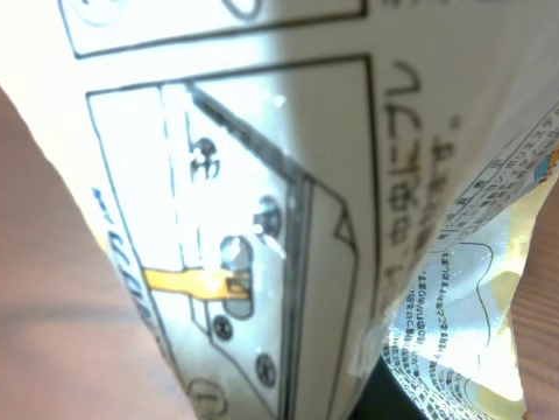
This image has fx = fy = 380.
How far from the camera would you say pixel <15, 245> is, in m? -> 0.190
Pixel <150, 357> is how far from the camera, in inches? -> 8.0
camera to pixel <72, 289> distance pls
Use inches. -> 7.7
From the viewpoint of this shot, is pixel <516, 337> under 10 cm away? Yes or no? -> no
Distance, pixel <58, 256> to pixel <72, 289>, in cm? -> 1.9
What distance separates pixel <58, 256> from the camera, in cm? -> 19.0
